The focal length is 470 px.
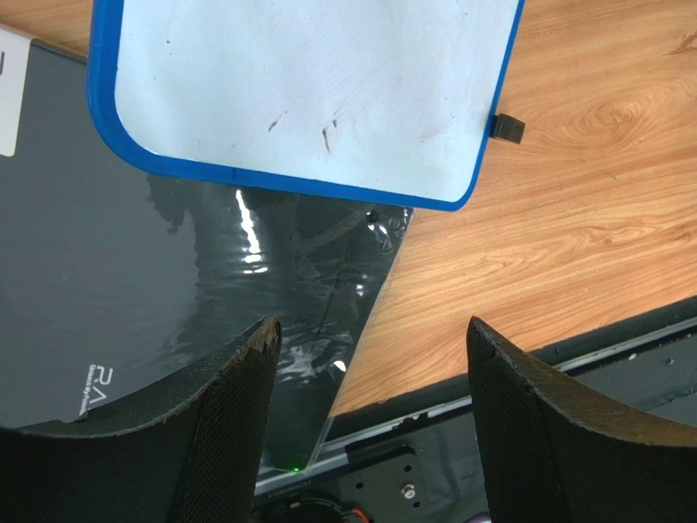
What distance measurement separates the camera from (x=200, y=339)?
0.307 metres

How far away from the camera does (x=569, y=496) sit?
2.61 inches

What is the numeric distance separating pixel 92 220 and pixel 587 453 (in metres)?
0.276

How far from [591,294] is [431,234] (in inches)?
5.87

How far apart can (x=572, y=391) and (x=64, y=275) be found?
0.924ft

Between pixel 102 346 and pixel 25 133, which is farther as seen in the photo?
pixel 102 346

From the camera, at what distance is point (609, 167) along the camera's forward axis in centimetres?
33.0

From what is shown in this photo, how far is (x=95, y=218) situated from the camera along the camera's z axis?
0.270 metres

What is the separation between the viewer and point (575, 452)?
64 millimetres

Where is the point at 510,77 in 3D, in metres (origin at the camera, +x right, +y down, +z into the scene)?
(0.104, -0.118, 0.297)

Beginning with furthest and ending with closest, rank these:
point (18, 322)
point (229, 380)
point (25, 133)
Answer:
1. point (18, 322)
2. point (25, 133)
3. point (229, 380)

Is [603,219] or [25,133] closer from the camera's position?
[25,133]

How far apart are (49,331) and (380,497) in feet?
0.883

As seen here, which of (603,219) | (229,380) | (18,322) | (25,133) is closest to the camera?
(229,380)

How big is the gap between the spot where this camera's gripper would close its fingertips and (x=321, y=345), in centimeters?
17.9

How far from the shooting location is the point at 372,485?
37.3 cm

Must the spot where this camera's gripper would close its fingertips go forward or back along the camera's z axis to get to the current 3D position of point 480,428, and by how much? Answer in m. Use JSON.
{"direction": "back", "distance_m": 0.026}

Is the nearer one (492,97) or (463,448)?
(492,97)

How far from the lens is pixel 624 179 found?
336 millimetres

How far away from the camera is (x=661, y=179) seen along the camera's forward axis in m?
0.342

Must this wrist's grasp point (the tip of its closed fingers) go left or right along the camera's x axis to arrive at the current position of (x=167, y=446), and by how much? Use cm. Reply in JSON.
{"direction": "left", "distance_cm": 3.3}

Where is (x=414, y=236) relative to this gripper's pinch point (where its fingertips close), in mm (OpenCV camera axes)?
(37, -37, 171)

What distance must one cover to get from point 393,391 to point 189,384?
0.932 ft

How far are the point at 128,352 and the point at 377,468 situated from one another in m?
0.203

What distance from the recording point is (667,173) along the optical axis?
0.342 m

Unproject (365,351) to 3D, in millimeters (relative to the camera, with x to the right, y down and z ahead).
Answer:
(13, 65, 341)

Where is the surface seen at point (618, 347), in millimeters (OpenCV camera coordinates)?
(234, 74, 392)
